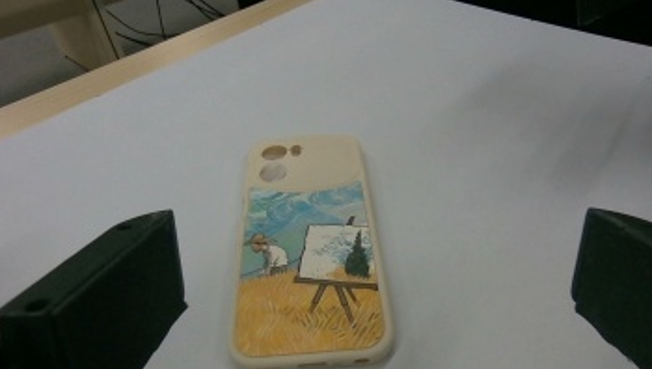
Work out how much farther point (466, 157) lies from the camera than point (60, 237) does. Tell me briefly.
4.6 cm, approximately.
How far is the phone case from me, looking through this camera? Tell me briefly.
Maybe 21.9 cm.
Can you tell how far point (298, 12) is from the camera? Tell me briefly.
Approximately 50.0 cm.
